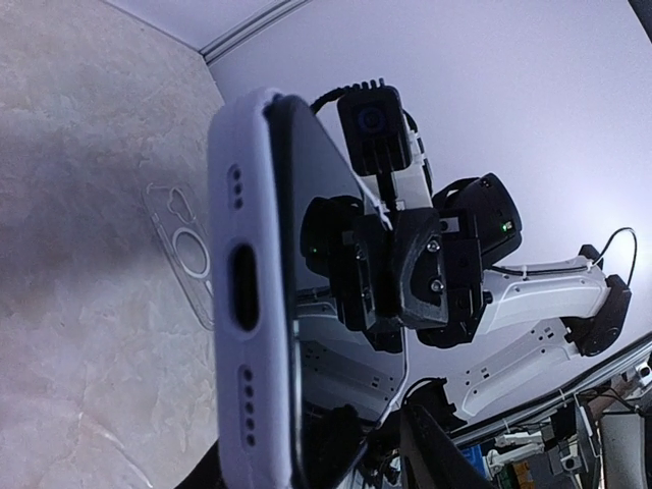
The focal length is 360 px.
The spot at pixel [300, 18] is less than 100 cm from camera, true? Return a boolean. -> True
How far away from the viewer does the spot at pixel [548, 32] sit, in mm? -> 535 mm
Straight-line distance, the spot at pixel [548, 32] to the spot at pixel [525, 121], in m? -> 0.209 m
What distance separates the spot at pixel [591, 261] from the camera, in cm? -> 33.8 cm
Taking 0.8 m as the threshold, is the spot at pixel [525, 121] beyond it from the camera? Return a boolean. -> False
